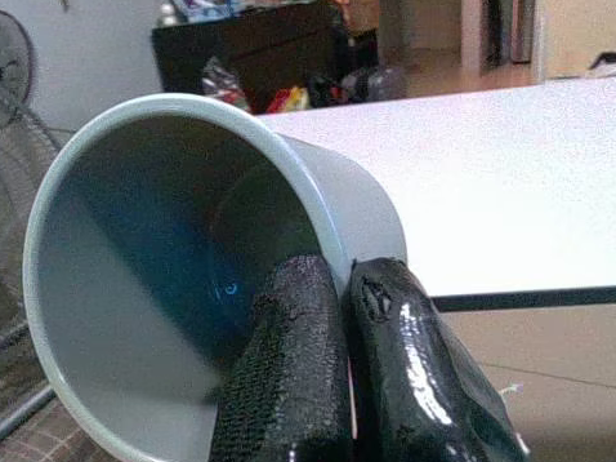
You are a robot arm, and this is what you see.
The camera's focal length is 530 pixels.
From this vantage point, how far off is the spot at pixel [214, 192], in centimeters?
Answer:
approx. 15.7 cm
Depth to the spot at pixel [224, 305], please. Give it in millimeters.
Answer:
approx. 170 mm
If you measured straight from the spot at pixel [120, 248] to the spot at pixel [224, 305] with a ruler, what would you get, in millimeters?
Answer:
approx. 48 mm
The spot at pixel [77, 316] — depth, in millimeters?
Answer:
approx. 116 mm
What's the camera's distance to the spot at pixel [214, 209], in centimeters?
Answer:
approx. 16.1 cm
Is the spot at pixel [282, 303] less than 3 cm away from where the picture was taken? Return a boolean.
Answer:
false
